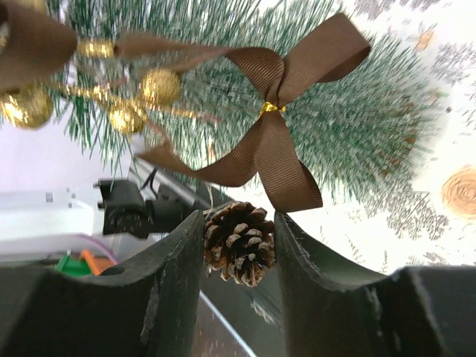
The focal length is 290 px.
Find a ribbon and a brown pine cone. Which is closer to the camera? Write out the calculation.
Ribbon: pixel (42, 44), depth ≈ 7.6 cm
Brown pine cone: pixel (239, 234), depth ≈ 13.6 cm
Compare the depths: 7.6 < 13.6
Answer: ribbon
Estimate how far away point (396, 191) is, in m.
0.267
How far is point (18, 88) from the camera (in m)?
0.087
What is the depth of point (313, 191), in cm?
12.3
